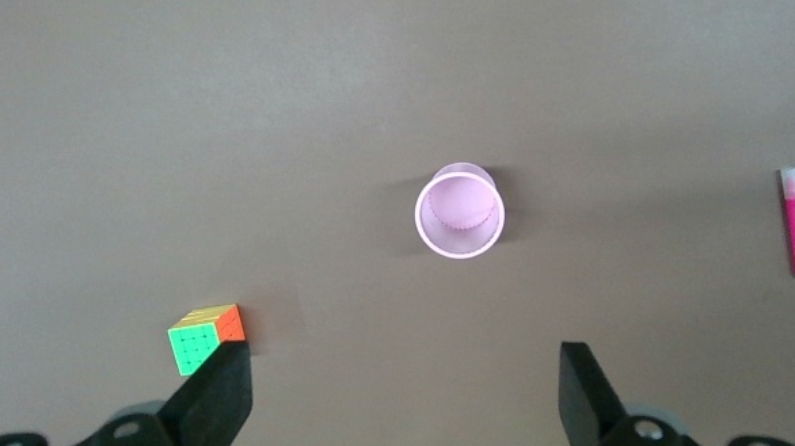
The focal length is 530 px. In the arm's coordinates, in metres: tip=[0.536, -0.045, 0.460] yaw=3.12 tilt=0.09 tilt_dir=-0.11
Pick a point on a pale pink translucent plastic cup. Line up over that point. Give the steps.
Pale pink translucent plastic cup: pixel (459, 206)
Going straight down, the gripper lands at: (466, 200)
Offset right in the image ≈ -0.008 m
Offset up in the image ≈ -0.007 m
Image right, in the arm's axes = (cos(yaw), sin(yaw)) = (cos(3.12), sin(3.12)) = (-1.000, 0.022)
Image up, in the arm's axes = (-sin(yaw), cos(yaw)) = (-0.022, -1.000)
Move = offset right * image right + offset up * image up = -0.008 * (-1.000, 0.022) + (-0.007) * (-0.022, -1.000) = (0.008, 0.007) m
New position = tip + move = (0.536, -0.045) + (0.008, 0.007) = (0.544, -0.038) m
Distance to move = sqrt(0.008^2 + 0.007^2) = 0.011 m
Lined up before the move (within 0.02 m)? 0.011 < 0.02, so yes
